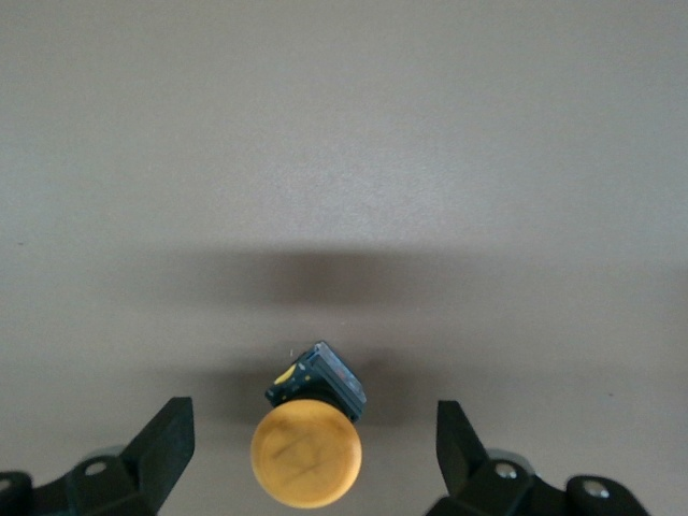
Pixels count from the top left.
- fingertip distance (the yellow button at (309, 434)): 24mm
